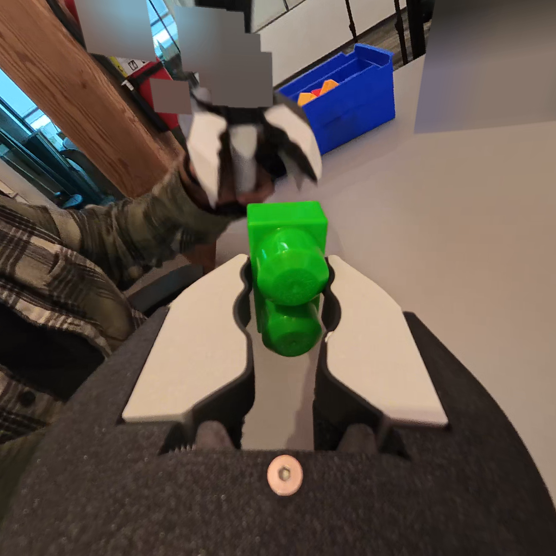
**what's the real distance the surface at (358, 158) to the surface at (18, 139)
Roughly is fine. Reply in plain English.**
roughly 476 centimeters

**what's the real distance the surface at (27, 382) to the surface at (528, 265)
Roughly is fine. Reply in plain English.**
roughly 45 centimeters

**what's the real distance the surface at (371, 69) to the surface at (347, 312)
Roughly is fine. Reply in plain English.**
roughly 54 centimeters

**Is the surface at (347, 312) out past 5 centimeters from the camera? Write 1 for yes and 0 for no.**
1

